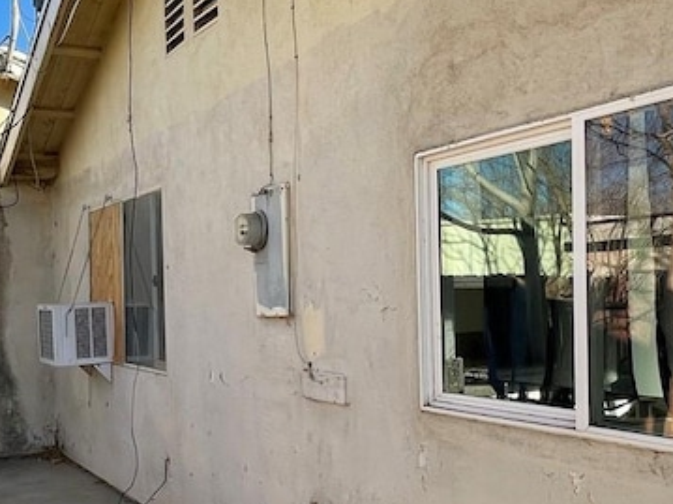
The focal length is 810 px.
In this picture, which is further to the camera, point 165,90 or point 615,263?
point 165,90

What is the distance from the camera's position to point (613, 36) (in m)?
2.71

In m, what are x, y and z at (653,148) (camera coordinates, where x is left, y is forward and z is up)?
(-1.03, 2.63, 0.33)

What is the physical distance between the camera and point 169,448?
21.7 ft

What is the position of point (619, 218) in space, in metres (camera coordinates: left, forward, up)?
(-0.96, 2.73, 0.11)

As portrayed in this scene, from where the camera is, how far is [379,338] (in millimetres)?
3903

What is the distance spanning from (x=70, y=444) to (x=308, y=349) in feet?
20.1

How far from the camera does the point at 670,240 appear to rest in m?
2.58

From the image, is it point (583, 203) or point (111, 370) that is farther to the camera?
point (111, 370)

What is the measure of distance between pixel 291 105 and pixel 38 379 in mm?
6922

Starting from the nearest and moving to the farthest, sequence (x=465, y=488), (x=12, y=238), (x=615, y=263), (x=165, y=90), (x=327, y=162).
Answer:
(x=615, y=263)
(x=465, y=488)
(x=327, y=162)
(x=165, y=90)
(x=12, y=238)

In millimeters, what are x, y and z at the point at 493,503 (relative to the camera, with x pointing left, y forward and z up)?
(-633, 3180, -1010)

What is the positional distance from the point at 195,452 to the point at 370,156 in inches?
124

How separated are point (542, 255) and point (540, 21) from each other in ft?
2.83

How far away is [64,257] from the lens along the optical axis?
31.7 feet

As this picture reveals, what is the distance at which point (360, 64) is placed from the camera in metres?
4.08

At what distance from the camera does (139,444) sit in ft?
24.0

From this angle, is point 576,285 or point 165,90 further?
point 165,90

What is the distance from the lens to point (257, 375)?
516 centimetres

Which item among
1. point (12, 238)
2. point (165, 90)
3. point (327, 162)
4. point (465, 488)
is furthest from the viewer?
point (12, 238)

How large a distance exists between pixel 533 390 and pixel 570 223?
68cm

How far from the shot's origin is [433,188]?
3596 millimetres

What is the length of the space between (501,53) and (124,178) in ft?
17.0
